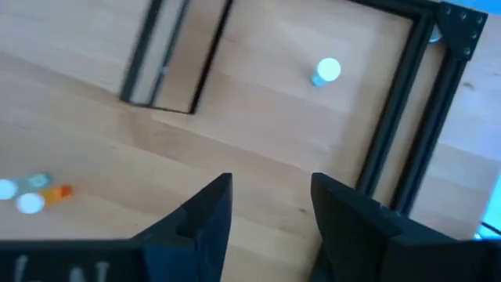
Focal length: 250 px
From the image, the width of the white cap seen at (x=30, y=203) is estimated at 3.4 cm.
The white cap seen at (x=30, y=203) has a depth from the camera of 32.5 cm.
